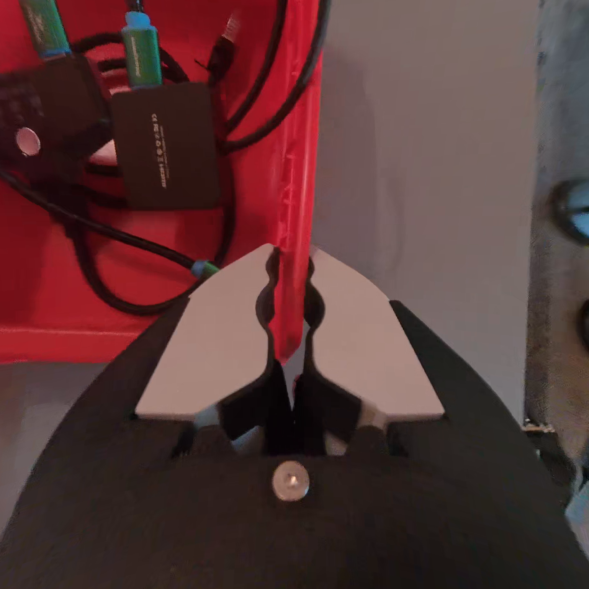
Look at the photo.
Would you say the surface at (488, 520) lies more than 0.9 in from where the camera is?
yes
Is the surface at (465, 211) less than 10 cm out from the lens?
no
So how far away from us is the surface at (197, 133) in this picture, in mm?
139
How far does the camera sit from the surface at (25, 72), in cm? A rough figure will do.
14
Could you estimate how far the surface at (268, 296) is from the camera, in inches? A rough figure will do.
4
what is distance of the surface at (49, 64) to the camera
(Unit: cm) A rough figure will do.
14
